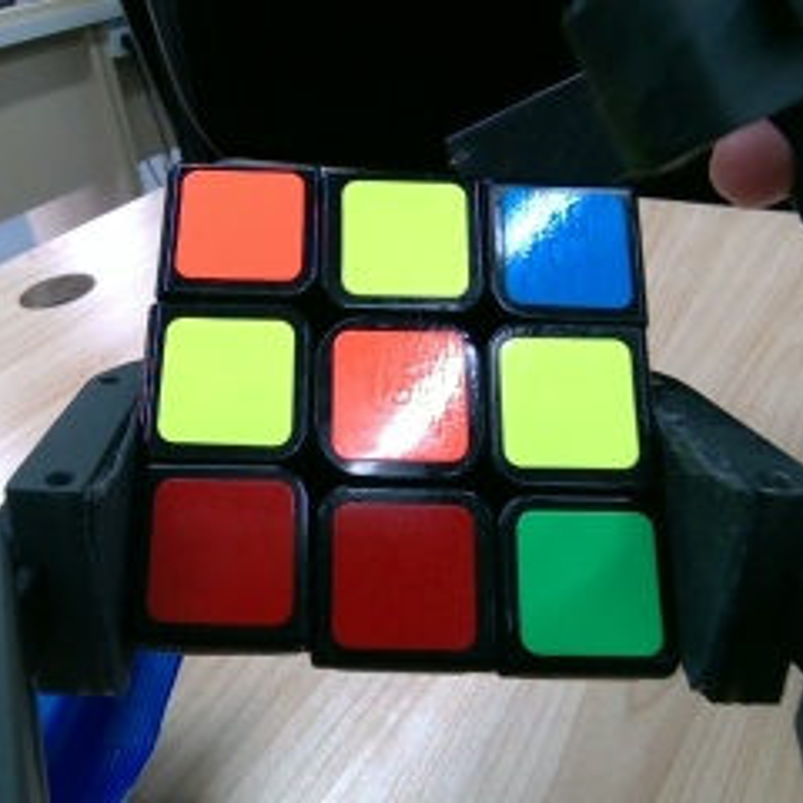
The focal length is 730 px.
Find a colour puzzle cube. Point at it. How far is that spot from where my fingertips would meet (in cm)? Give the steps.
Where the fingertips would meet: pixel (368, 414), depth: about 11.2 cm
Colour puzzle cube: pixel (399, 500), depth: about 8.0 cm
Forward = object depth - fingertip depth = 8.0 - 11.2 = -3.2 cm
Right of the fingertips: about 0.1 cm
Down from the fingertips: about 0.9 cm
Straight-line distance = sqrt(forward^2 + right^2 + down^2) = sqrt((-3.2)^2 + 0.1^2 + 0.9^2) = 3.3 cm
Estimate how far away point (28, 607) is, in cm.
6.9
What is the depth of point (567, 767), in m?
0.177
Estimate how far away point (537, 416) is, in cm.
8.2
